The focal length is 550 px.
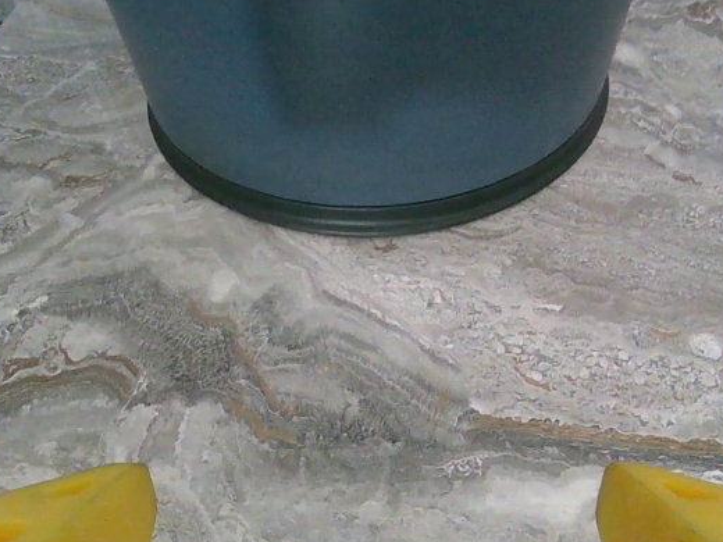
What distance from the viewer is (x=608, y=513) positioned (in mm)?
79

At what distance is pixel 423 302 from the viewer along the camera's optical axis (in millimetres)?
204

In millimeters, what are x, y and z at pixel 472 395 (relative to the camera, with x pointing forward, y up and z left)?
(181, -42, -37)

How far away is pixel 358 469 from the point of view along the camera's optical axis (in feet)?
0.555

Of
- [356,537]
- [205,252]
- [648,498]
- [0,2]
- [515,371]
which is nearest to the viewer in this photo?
[648,498]

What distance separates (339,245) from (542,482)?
0.115 m

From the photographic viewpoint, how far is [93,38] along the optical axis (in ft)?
1.068

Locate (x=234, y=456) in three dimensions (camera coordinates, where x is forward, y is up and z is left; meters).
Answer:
(0.174, -0.060, 0.041)

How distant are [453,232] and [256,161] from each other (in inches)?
3.26

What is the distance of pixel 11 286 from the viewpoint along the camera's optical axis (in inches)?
8.64

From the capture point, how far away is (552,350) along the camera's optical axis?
18.9cm

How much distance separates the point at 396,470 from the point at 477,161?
115 mm

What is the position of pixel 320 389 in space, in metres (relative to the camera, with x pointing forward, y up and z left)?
(0.185, -0.041, 0.014)

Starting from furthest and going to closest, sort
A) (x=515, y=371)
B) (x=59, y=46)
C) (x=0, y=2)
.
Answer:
(x=0, y=2)
(x=59, y=46)
(x=515, y=371)

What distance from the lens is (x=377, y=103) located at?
180 millimetres

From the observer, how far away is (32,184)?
25.4cm

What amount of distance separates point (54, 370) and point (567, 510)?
180 millimetres

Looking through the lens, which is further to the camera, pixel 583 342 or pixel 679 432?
pixel 583 342

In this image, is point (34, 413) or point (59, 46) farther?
point (59, 46)

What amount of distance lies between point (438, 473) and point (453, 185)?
0.348ft

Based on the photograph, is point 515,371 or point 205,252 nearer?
point 515,371

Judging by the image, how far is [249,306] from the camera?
8.15 inches

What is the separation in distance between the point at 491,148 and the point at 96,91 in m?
0.216
